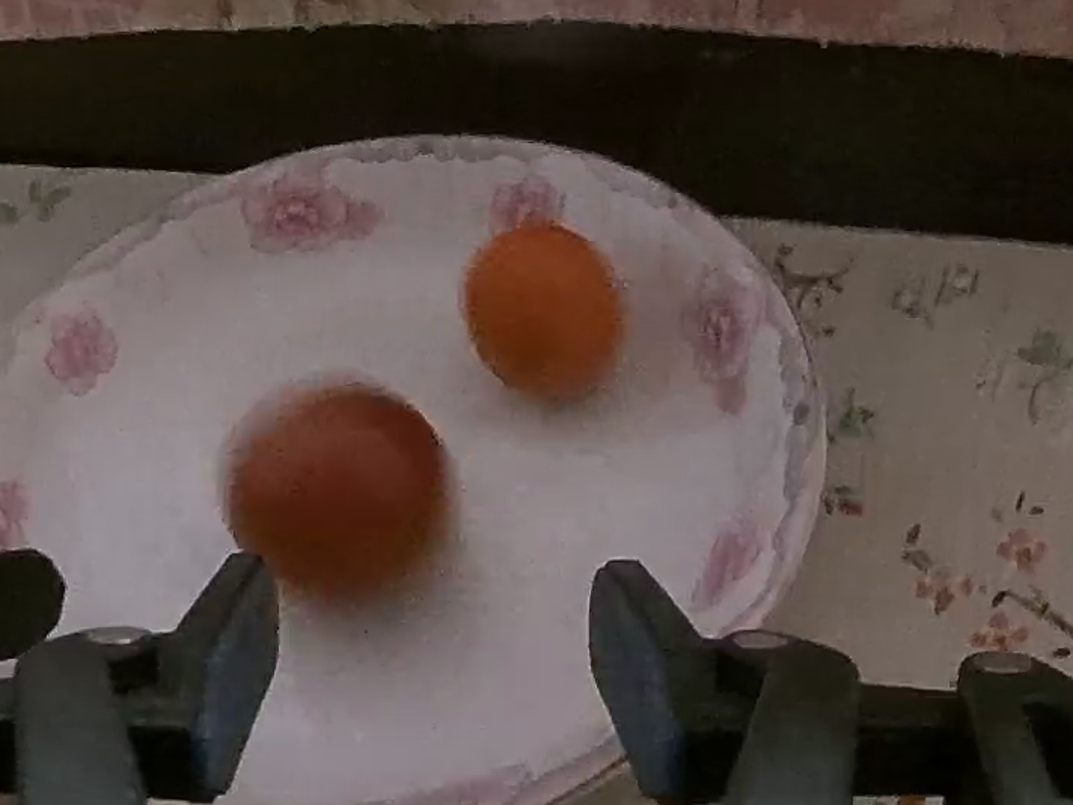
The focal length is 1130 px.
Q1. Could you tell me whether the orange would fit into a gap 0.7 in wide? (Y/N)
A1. N

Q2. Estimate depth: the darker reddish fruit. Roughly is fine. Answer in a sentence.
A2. The darker reddish fruit sits 8 in from the camera.

